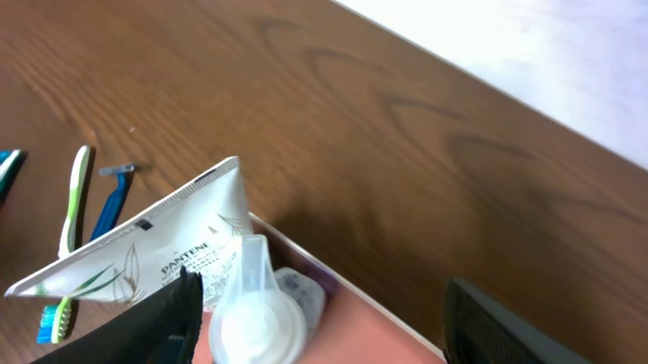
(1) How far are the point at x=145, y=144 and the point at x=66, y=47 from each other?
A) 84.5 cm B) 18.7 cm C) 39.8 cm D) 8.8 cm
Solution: B) 18.7 cm
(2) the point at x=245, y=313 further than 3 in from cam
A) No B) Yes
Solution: B) Yes
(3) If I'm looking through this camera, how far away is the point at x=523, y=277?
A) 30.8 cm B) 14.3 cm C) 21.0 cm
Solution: A) 30.8 cm
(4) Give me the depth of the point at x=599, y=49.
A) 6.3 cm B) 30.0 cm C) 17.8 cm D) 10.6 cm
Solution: B) 30.0 cm
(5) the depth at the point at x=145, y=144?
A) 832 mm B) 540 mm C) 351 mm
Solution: C) 351 mm
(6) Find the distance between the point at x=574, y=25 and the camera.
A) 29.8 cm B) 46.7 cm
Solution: A) 29.8 cm
